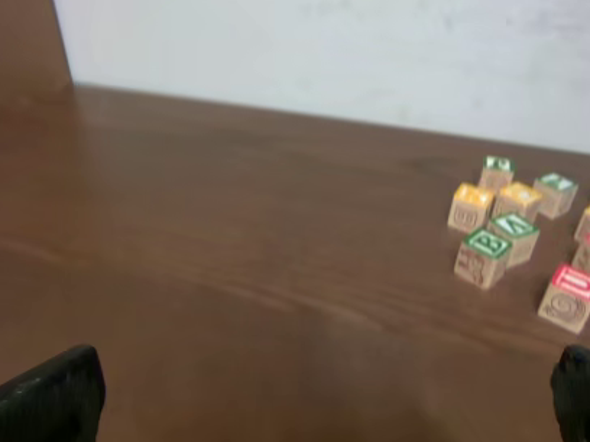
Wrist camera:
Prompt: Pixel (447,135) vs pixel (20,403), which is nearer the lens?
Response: pixel (20,403)

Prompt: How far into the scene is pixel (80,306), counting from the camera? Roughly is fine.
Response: 33 cm

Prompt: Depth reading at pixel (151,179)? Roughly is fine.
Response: 48 cm

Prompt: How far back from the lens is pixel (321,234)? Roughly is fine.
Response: 41 cm

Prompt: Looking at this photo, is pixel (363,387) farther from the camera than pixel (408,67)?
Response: no

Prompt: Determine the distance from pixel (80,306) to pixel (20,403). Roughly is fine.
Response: 28 cm

